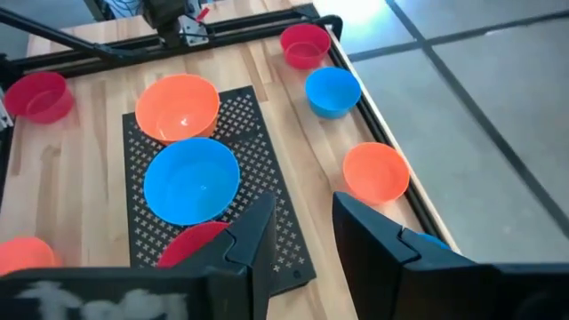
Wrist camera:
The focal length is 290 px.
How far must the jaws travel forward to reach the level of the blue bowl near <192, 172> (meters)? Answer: 0.271 m
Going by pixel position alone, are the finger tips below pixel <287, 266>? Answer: no
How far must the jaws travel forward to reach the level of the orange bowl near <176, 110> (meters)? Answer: 0.363 m
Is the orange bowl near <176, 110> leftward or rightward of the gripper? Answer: left
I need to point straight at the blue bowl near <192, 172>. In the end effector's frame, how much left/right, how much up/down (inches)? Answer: 5.4 in left and 4.0 in down
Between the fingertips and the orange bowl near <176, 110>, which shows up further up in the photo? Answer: the orange bowl near <176, 110>
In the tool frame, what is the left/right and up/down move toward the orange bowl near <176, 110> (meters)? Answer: 0.181 m left and 0.034 m down
